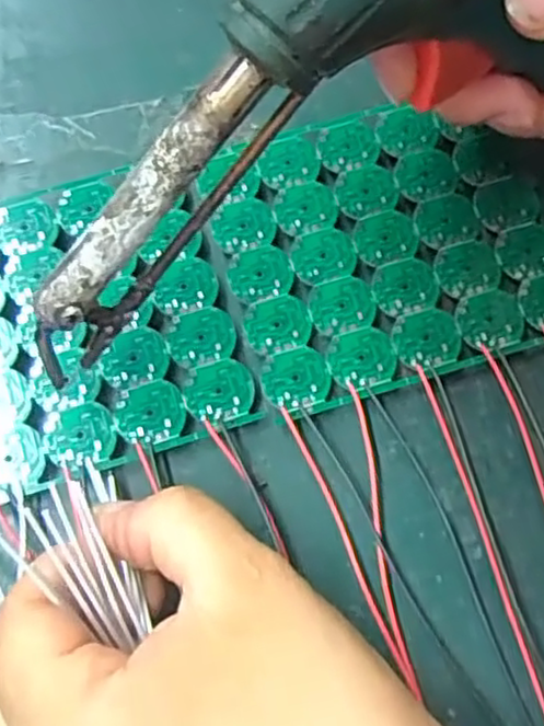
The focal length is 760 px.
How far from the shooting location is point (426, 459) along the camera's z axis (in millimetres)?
239

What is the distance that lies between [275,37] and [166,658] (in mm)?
131

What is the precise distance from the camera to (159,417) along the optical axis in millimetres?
231

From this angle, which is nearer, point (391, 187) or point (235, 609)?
point (235, 609)

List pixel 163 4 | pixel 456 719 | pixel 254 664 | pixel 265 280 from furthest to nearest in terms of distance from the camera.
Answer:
1. pixel 163 4
2. pixel 265 280
3. pixel 456 719
4. pixel 254 664

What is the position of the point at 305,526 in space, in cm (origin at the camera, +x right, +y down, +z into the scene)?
(1.0, 4.8, 23.2)

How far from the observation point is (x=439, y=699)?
0.22m

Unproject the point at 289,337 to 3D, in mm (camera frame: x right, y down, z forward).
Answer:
(5, -8, 240)

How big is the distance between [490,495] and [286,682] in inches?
4.06

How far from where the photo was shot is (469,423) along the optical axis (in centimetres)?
24.3

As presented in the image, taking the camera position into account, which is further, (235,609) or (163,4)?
(163,4)

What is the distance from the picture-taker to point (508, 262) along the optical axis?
0.821 ft

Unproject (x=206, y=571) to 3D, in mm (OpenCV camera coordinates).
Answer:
(-15, 48, 179)

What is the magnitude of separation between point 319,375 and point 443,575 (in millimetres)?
69

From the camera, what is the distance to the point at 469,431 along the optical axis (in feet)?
0.79

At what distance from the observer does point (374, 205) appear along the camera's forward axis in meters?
0.25

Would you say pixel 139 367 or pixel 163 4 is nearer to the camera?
pixel 139 367

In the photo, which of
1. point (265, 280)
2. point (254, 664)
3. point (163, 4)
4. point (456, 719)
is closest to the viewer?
point (254, 664)

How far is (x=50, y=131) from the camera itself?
0.875 feet

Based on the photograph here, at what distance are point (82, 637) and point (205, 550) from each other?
0.03m

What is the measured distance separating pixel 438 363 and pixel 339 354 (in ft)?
0.10

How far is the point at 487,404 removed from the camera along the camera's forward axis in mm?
244

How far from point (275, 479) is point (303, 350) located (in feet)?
0.13
